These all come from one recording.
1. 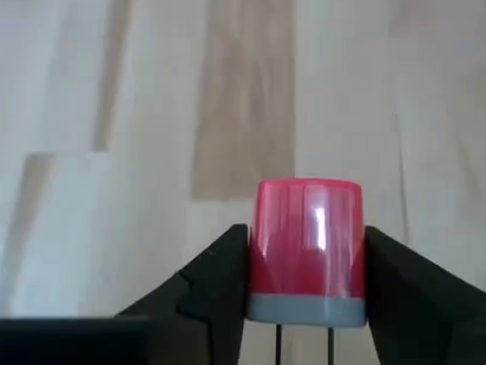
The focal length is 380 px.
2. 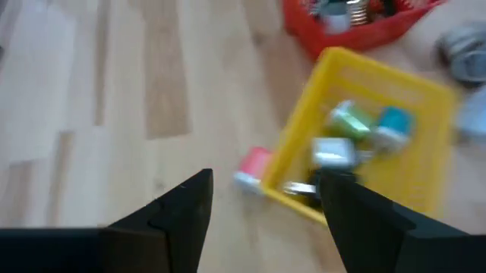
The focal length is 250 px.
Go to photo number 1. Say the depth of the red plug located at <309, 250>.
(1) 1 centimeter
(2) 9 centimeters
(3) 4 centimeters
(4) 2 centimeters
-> (2)
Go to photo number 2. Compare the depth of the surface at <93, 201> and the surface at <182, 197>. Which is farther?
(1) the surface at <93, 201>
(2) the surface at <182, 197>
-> (1)
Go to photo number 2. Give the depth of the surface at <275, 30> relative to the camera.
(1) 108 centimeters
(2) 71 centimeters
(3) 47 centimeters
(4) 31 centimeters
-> (4)
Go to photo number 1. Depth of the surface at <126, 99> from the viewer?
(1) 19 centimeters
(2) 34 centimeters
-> (1)
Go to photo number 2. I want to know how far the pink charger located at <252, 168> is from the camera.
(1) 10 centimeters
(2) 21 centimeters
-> (2)
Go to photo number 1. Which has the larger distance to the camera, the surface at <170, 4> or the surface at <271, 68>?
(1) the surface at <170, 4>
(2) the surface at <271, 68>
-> (1)
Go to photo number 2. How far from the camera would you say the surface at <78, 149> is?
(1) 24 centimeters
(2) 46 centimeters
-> (1)
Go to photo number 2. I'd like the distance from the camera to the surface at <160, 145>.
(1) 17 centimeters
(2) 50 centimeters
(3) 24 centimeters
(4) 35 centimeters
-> (3)
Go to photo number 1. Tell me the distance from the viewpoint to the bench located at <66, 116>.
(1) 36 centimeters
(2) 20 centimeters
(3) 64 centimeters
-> (2)
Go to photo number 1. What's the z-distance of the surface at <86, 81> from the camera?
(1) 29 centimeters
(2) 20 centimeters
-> (2)
